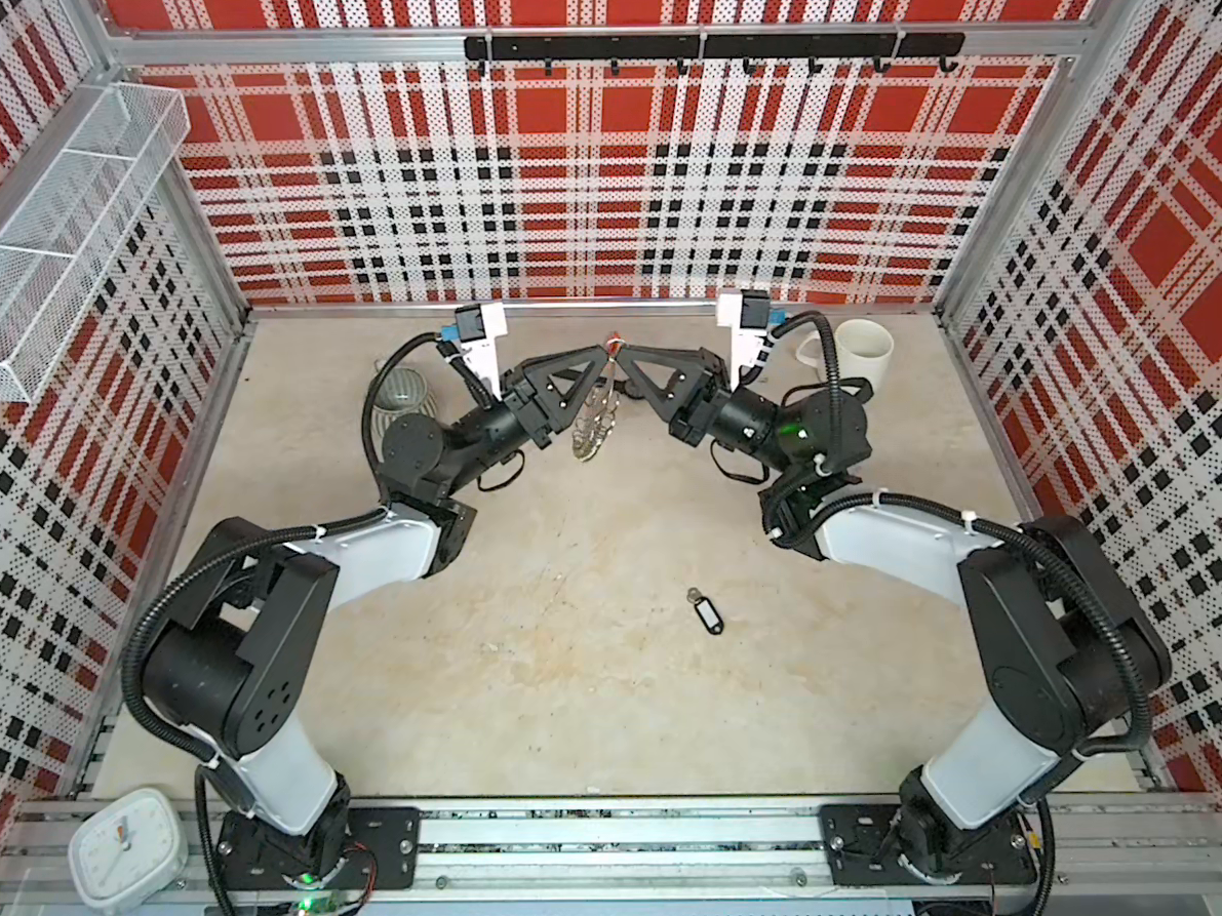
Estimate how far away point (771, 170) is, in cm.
110.8
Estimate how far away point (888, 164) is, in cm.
108.8
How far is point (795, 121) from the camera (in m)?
1.041
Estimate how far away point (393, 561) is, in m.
0.629
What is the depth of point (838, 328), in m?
1.098
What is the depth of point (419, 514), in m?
0.678
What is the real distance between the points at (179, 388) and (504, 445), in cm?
66.2
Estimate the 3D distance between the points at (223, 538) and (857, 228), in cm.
102.7
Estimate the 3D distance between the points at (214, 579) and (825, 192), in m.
0.991
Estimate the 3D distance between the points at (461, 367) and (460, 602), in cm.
36.0
